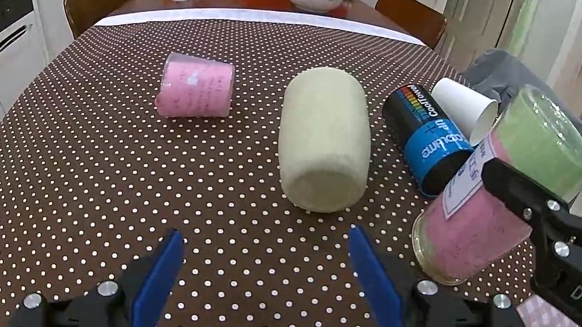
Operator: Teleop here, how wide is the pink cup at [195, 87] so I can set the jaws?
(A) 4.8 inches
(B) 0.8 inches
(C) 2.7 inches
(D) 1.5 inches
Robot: C
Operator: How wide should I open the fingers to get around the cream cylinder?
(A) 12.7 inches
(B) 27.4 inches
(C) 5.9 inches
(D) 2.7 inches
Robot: D
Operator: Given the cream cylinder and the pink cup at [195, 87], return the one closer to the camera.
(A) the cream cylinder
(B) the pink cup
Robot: A
